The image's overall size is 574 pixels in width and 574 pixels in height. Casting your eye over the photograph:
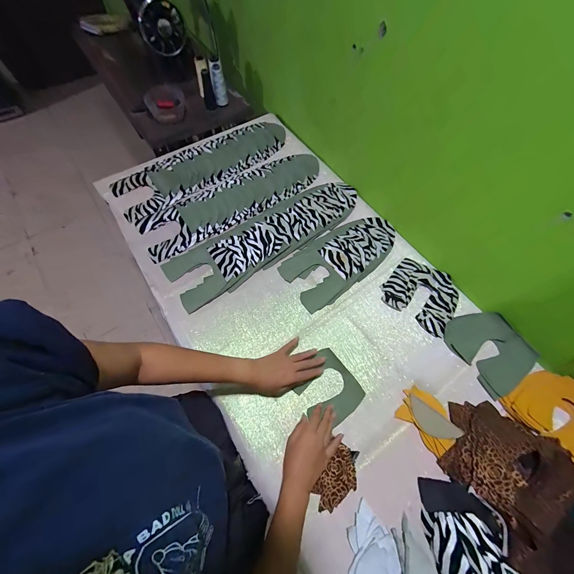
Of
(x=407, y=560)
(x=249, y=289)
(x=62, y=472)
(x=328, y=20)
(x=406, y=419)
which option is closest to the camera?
(x=62, y=472)

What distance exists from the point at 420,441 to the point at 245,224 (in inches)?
24.68

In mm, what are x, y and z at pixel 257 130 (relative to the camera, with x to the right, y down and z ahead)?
(-101, -532, 861)

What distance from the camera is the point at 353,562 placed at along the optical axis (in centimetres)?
40.2

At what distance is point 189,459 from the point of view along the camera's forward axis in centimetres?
26.4

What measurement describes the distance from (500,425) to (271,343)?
471 millimetres

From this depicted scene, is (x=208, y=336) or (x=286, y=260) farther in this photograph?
(x=286, y=260)

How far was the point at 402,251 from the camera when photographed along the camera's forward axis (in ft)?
2.200

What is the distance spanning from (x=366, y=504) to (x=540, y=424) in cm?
36.8

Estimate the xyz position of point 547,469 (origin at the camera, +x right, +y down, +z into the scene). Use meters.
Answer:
(0.445, 0.311, 0.433)

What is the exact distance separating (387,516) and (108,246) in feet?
5.919

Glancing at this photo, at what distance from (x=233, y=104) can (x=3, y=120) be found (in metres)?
1.209

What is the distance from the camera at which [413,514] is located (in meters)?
0.438

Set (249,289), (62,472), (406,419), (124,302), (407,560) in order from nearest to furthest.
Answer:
(62,472) → (407,560) → (406,419) → (249,289) → (124,302)

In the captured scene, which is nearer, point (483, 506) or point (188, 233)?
point (483, 506)

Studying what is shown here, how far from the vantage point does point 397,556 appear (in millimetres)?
397

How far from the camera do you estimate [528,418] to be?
491 millimetres

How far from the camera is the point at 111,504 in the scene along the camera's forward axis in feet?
0.722

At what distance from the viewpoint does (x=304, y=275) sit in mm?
631

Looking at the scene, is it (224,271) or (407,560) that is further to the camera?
(224,271)

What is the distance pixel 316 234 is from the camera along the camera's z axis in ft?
2.256

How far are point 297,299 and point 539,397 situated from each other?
522 millimetres

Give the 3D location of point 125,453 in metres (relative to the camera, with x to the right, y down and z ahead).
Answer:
(-0.151, 0.156, 0.237)
